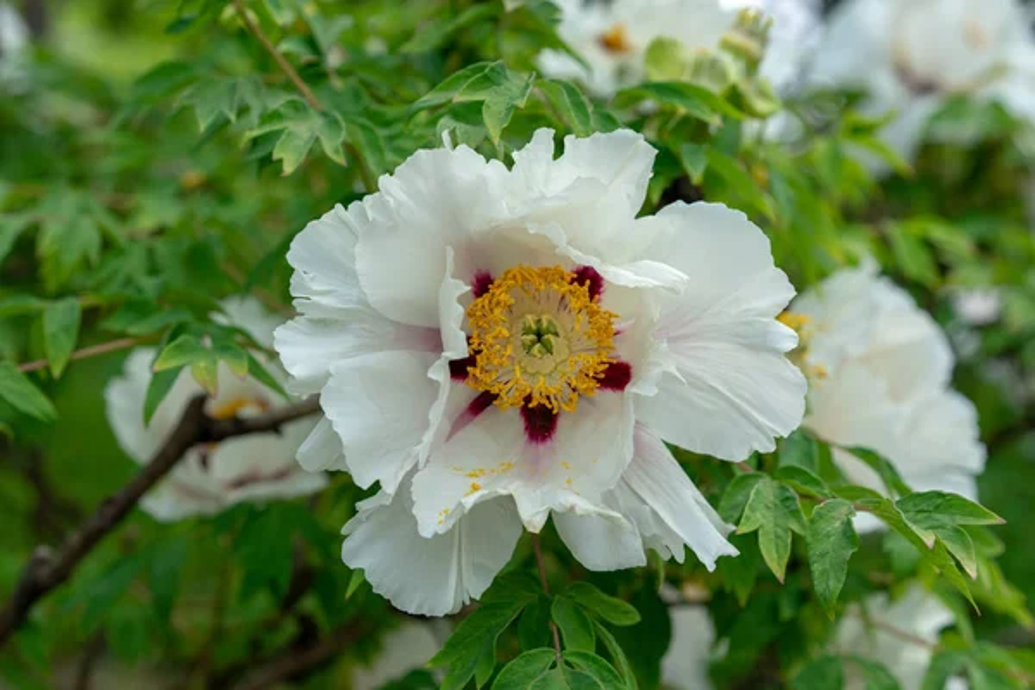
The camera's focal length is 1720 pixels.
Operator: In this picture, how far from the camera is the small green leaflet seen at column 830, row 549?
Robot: 53.1 cm or so.
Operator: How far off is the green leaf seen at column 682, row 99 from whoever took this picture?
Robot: Estimated at 60.5 cm.
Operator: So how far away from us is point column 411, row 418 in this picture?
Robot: Estimated at 54.2 cm.
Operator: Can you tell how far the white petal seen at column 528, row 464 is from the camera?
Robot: Close to 55.3 cm.
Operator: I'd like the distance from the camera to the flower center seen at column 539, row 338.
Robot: About 57.5 cm from the camera.
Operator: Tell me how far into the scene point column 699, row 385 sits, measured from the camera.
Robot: Roughly 54.7 cm.
